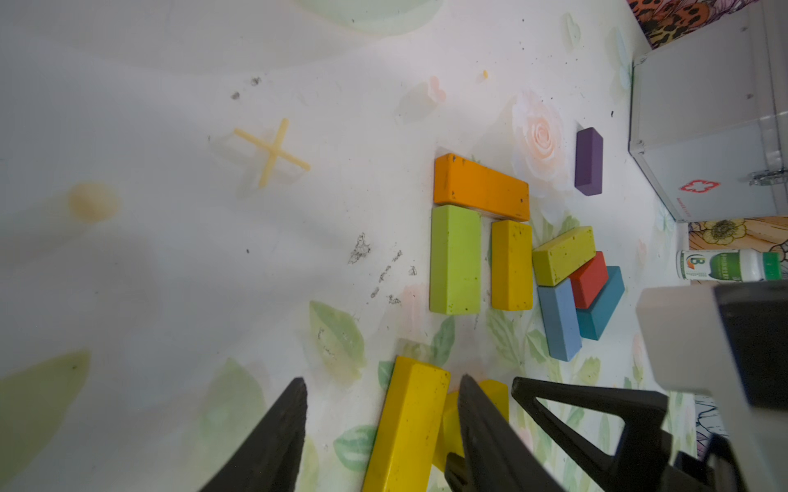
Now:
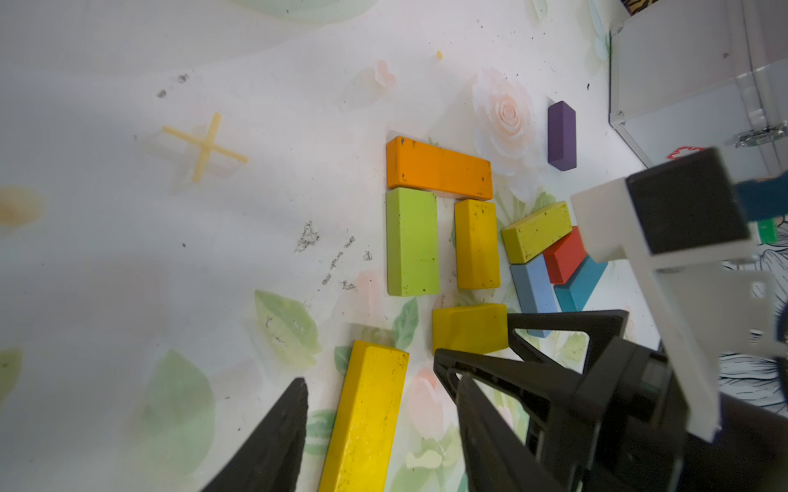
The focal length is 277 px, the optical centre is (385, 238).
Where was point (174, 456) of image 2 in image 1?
hidden
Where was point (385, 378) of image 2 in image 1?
[428, 396]
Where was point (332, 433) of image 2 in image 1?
[373, 449]
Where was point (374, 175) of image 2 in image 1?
[422, 190]
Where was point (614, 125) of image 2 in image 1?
[633, 153]
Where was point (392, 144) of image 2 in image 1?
[441, 160]
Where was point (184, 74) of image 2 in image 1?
[257, 77]
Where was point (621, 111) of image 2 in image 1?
[641, 141]
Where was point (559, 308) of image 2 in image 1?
[580, 332]
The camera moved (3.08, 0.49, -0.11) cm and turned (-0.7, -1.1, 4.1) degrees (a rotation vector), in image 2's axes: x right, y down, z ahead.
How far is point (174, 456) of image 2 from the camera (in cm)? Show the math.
In image 1: hidden, so can't triangulate
Estimated depth ~ 10.9 cm
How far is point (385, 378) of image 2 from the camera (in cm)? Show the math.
In image 1: (428, 396)
Lens distortion: small, but non-square pixels can throw off triangulation
Estimated depth ~ 14.6 cm
